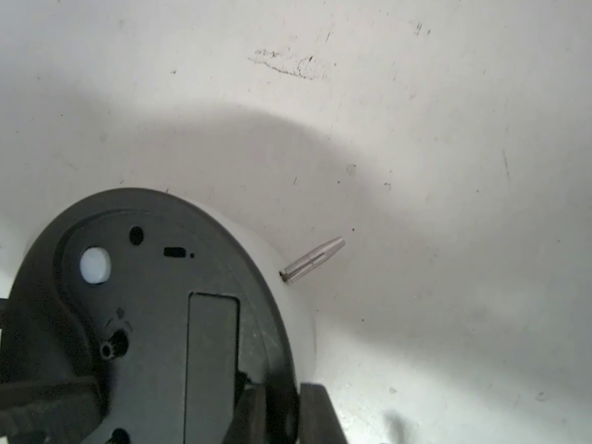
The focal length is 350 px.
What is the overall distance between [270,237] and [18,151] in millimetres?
170

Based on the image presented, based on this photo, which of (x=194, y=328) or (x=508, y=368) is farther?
(x=508, y=368)

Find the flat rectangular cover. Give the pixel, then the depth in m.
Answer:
(213, 387), 0.097 m

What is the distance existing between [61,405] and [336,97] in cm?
14.0

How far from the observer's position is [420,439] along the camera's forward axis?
0.457 feet

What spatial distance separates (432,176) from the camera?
0.455 feet

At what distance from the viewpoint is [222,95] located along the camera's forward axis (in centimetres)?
15.8

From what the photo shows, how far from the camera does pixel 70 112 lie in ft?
0.59

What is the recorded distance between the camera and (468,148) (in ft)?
0.45

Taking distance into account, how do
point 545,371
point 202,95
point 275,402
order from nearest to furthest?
1. point 275,402
2. point 545,371
3. point 202,95

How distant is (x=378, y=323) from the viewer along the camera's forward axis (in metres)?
0.14

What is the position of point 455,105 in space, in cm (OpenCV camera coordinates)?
(5.9, -4.1, 13.7)

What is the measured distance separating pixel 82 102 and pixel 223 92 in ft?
0.29

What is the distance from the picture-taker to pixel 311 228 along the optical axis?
0.15 metres

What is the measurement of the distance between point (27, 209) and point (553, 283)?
25.3 cm

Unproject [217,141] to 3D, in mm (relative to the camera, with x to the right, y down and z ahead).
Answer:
(-37, -36, 158)

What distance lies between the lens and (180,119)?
0.16m
